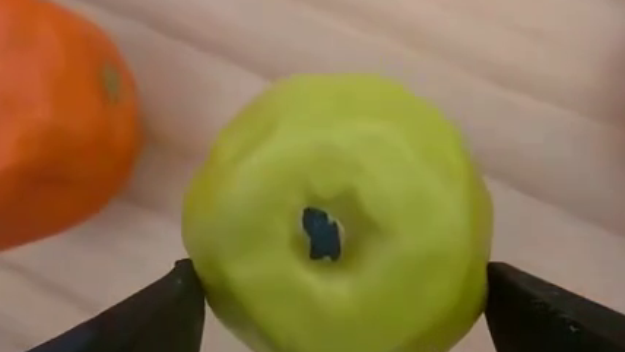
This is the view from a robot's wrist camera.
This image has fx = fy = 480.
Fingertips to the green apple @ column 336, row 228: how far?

Looks like 24 mm.

